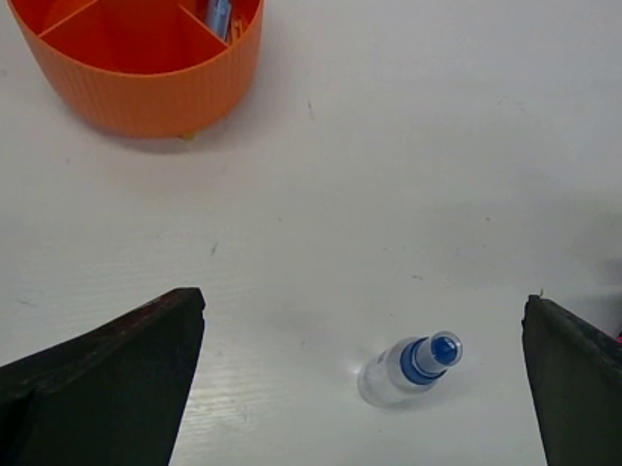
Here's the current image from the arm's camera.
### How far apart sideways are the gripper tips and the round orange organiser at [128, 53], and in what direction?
Left: 15.8 centimeters

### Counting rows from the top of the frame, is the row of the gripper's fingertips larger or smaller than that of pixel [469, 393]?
Smaller

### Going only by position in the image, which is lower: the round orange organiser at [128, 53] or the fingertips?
The fingertips

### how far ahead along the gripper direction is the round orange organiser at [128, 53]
24.4 centimeters

